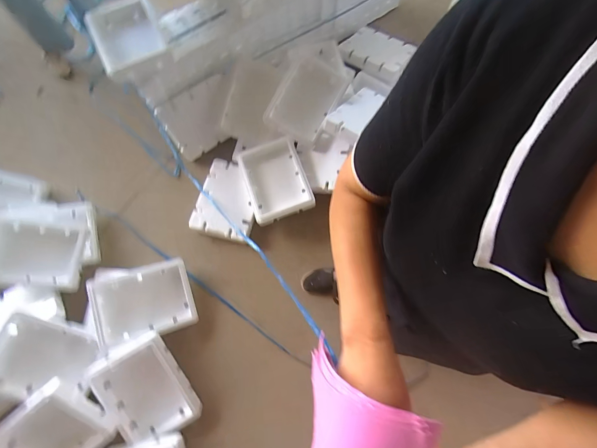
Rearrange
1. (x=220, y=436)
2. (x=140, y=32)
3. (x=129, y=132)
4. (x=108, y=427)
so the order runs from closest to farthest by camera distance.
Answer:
(x=108, y=427) < (x=220, y=436) < (x=140, y=32) < (x=129, y=132)

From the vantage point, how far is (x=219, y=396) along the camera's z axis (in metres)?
1.188

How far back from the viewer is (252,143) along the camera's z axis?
4.885ft

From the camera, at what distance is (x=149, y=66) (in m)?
1.251

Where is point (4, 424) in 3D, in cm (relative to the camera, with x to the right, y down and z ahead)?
(-98.4, 66.9, 102.2)

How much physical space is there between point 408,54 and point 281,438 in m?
1.836

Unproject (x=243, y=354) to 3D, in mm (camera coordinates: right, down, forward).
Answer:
(-223, 530, 1249)

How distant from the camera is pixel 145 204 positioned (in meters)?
1.337

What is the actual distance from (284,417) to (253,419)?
0.120m

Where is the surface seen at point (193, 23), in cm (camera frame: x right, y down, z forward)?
(-45.9, -87.4, 134.6)

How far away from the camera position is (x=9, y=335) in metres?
1.049

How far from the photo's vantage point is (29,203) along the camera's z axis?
1273mm

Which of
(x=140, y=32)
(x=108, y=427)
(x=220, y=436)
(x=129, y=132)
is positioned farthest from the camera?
(x=129, y=132)

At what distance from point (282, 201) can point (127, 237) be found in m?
0.730

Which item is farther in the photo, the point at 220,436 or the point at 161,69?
the point at 161,69

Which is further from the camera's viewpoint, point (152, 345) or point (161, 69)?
point (161, 69)

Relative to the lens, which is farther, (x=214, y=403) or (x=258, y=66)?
(x=258, y=66)

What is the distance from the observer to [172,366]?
1160mm

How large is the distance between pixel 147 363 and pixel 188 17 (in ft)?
4.667

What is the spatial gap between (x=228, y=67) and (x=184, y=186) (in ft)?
1.910

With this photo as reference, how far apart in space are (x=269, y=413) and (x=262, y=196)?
0.880 m

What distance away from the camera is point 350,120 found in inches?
50.49

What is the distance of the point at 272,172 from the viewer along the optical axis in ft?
4.528
